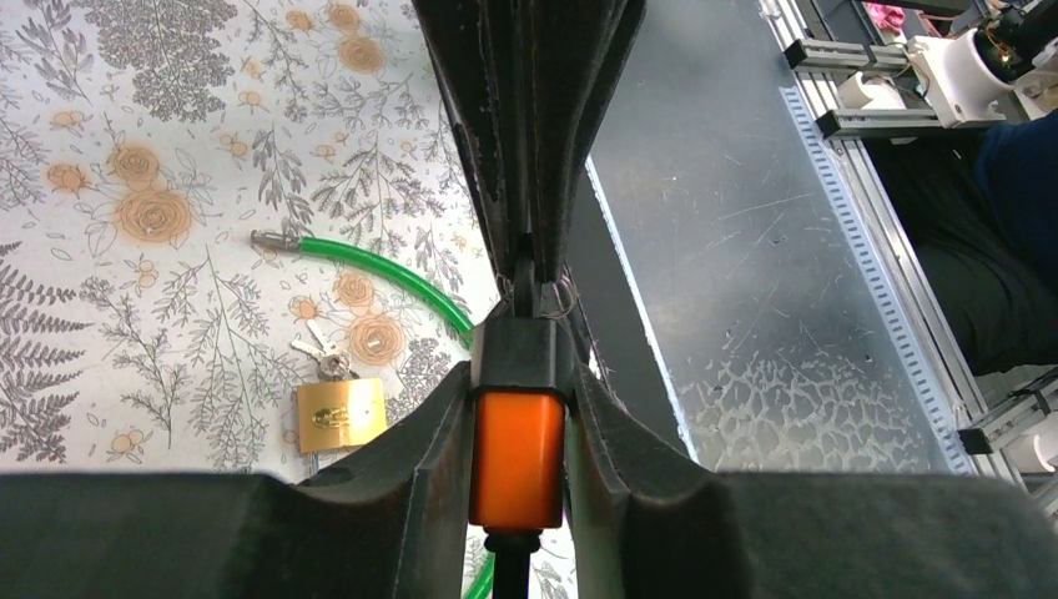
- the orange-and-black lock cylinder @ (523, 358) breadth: 0.7 inches
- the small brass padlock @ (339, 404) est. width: 2.2 inches
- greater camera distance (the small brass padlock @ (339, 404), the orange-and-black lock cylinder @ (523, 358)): the small brass padlock
